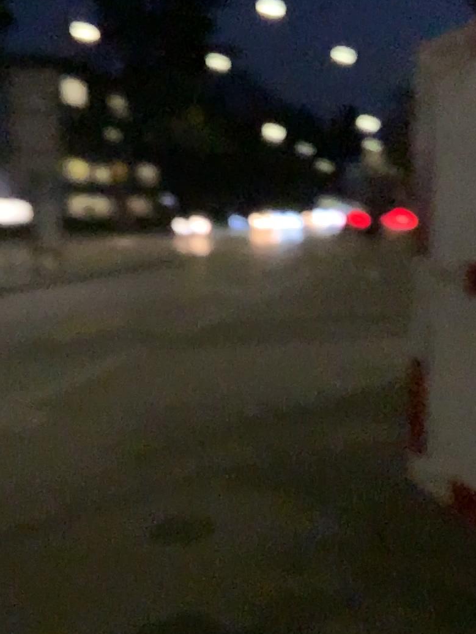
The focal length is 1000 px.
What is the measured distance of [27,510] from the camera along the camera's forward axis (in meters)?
4.51

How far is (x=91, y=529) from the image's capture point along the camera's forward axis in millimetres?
4249

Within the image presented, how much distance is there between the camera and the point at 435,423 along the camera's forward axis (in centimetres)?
483

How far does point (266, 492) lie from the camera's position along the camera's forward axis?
4858 millimetres

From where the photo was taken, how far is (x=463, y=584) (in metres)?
3.59

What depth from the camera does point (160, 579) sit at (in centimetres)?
368

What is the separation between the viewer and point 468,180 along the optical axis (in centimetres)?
438

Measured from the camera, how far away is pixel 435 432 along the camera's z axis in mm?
4830
